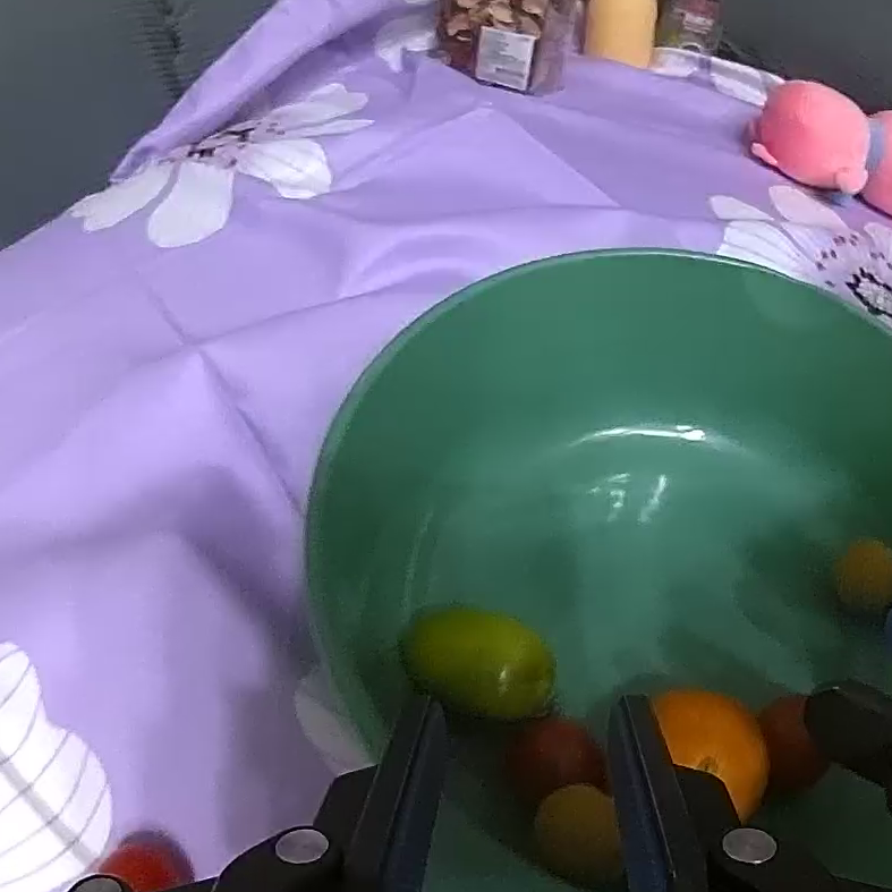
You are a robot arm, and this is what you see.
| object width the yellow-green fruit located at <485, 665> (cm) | 2.9 |
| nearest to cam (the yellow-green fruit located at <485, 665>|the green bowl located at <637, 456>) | yellow-green fruit |
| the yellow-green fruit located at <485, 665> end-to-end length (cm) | 4.4 |
